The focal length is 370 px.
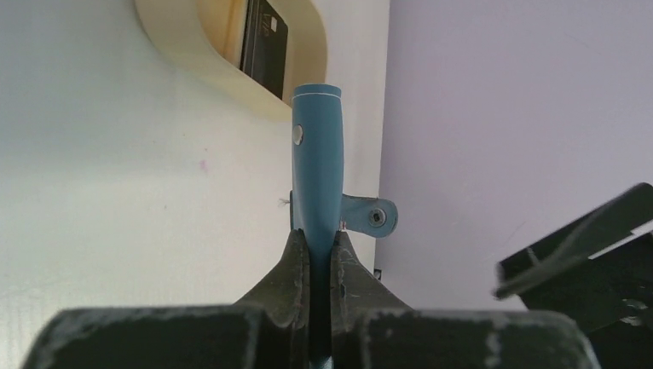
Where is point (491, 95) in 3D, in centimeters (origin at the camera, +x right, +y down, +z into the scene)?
(34.2, -18.5, 76.1)

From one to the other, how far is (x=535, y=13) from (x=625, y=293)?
2.248 ft

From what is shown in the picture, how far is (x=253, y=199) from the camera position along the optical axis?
33.0 centimetres

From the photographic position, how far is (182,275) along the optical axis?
25.1cm

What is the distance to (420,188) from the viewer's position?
0.825 m

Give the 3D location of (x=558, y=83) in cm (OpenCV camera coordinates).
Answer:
(45.6, -19.9, 71.8)

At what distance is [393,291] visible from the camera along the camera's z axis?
0.870 metres

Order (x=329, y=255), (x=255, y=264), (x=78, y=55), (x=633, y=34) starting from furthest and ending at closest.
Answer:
(x=633, y=34) → (x=255, y=264) → (x=78, y=55) → (x=329, y=255)

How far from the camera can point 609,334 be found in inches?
8.69

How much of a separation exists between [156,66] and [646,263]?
319mm

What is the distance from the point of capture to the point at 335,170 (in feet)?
0.395

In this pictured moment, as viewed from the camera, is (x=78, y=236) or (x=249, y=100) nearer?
(x=78, y=236)

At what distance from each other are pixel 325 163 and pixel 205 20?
17.8 centimetres

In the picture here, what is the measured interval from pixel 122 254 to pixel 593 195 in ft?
2.672

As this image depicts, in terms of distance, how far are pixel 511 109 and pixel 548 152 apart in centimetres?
11.2

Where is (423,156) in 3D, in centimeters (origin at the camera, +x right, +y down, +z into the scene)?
(21.5, -6.2, 81.7)

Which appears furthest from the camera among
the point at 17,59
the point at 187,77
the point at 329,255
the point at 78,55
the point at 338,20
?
the point at 338,20

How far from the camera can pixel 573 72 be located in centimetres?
70.8

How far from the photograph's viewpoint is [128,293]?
0.209m

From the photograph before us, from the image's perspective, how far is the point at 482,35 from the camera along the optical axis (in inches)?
29.89

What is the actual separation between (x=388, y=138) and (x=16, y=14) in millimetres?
738

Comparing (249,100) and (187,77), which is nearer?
(187,77)

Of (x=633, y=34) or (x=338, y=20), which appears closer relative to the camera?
(x=338, y=20)
